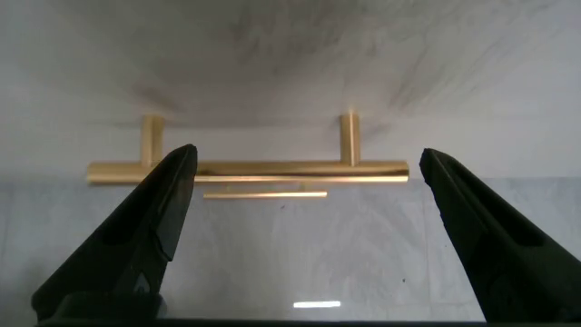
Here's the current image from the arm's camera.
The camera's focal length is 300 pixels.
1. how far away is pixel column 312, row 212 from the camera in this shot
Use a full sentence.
From the viewpoint of this photo, pixel column 312, row 212 is 20.8 in away.
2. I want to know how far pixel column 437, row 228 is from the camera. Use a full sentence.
The distance between the lens and pixel column 437, row 228 is 21.0 in.
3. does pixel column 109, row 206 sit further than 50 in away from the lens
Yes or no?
no
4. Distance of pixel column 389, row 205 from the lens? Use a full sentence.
Seen from the camera, pixel column 389, row 205 lies at a depth of 21.0 in.
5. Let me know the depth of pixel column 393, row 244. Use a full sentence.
Relative to the camera, pixel column 393, row 244 sits at a depth of 20.8 in.
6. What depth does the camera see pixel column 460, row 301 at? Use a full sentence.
The depth of pixel column 460, row 301 is 20.7 in.
